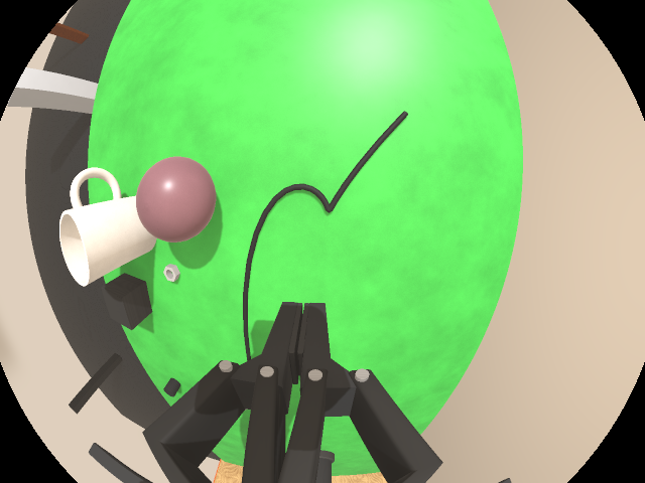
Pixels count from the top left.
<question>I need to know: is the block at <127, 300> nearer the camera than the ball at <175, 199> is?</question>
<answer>No</answer>
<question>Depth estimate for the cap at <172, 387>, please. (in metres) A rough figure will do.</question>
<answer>0.23 m</answer>
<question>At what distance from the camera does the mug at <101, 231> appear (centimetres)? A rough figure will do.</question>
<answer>10 cm</answer>
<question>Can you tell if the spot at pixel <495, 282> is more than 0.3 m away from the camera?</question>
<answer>No</answer>
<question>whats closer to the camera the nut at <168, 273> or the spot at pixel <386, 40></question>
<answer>The spot at pixel <386, 40></answer>
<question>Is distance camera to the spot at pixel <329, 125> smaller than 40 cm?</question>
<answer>Yes</answer>
